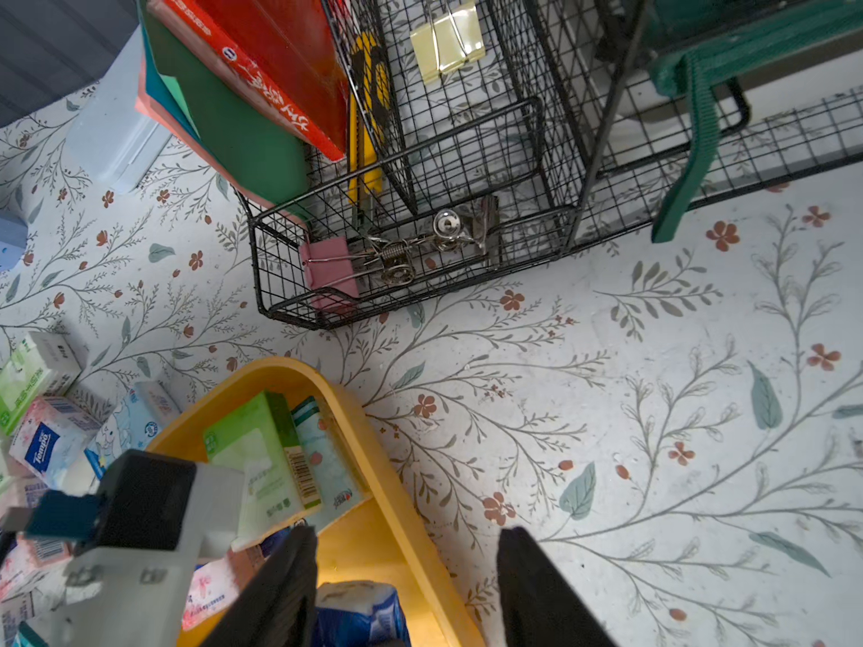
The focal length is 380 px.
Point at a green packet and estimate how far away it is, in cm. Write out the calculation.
Pixel: (250, 443)
Endpoints: (235, 409), (279, 529)
Size in the image = sqrt((279 - 235)^2 + (529 - 409)^2) = 128 px
Physical size ≈ 7.3 cm
Depth = focal length * physical size / size in the image = 380 * 7.3 / 128 = 21.7 cm
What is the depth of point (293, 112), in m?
0.262
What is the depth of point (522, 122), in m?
0.282
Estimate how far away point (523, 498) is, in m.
0.244
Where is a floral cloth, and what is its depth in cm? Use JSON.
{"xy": [696, 403], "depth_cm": 22.6}
